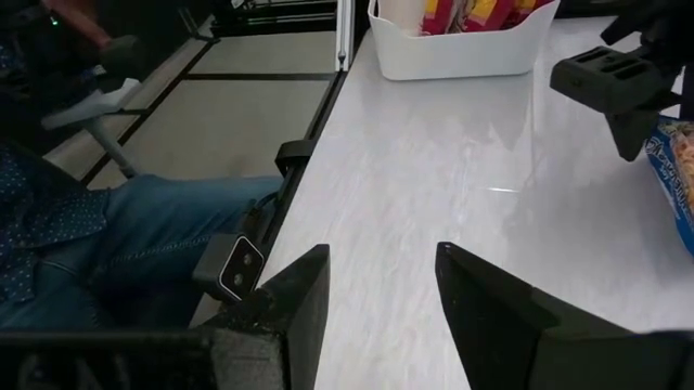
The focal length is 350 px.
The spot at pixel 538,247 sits 0.269 m from the camera.
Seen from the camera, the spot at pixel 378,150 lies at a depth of 0.365 m.
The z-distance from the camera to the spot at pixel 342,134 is 0.389 m.
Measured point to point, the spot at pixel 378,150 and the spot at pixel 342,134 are 0.050 m apart.
